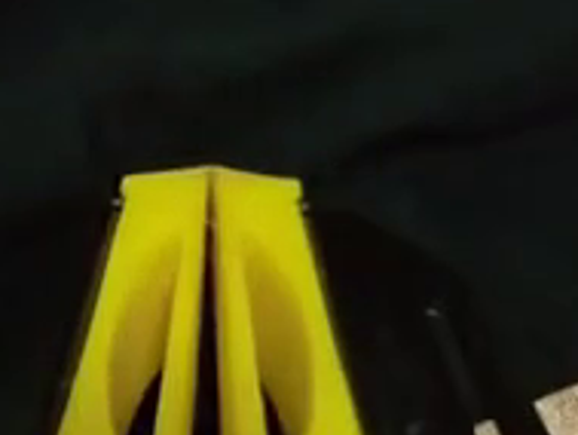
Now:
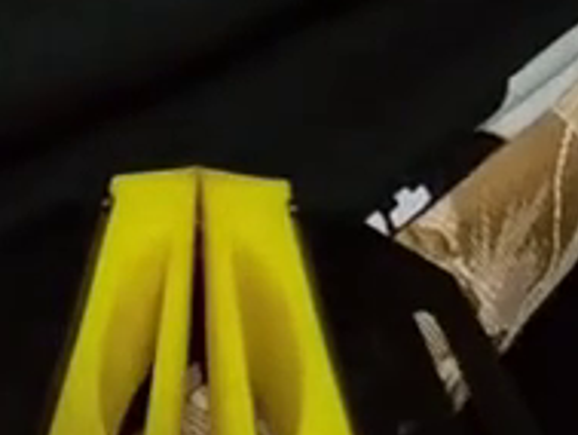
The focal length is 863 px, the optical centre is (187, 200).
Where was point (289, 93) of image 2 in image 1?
out of view
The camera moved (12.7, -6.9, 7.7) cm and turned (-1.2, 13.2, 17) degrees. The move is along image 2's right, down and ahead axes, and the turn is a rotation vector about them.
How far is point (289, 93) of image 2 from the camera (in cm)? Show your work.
In image 1: out of view, so can't triangulate
Depth by eye ~ 19.1 cm
